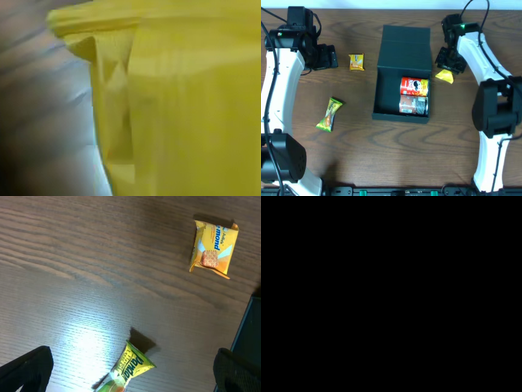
the spot at pixel x=204, y=189 depth	6.9 centimetres
farther one between the yellow packet at x=244, y=140 and the spot at pixel x=5, y=87	the spot at pixel x=5, y=87
the spot at pixel x=229, y=86 depth	6.6 centimetres
nearer item, the spot at pixel x=122, y=191 vs the spot at pixel x=45, y=79	the spot at pixel x=122, y=191
the spot at pixel x=59, y=133 depth from viewpoint	13.9 centimetres
measured depth of the spot at pixel x=29, y=29	12.6 centimetres
real distance the yellow packet at x=244, y=140 to the spot at pixel x=5, y=87	9.1 centimetres
